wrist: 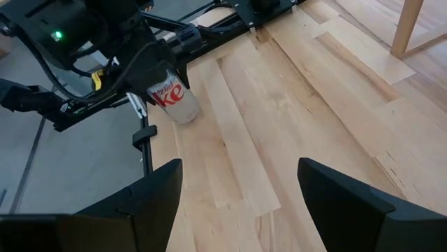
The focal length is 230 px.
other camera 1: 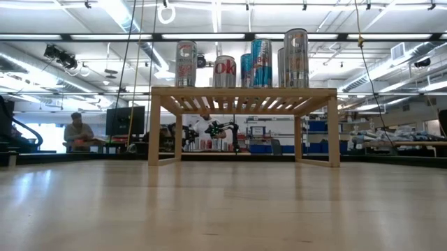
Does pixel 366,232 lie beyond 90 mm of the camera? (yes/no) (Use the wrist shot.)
no
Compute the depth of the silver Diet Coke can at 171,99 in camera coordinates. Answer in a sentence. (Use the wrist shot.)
The estimated depth of the silver Diet Coke can at 171,99 from the camera is 396 mm.
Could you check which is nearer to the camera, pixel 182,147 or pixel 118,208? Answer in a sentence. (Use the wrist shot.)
Between pixel 182,147 and pixel 118,208, the one that comes first in depth is pixel 118,208.
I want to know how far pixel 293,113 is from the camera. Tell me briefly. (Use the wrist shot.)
Pixel 293,113 is at a depth of 388 mm.
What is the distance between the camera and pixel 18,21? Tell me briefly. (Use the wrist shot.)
Looking through the camera, pixel 18,21 is about 215 mm away.
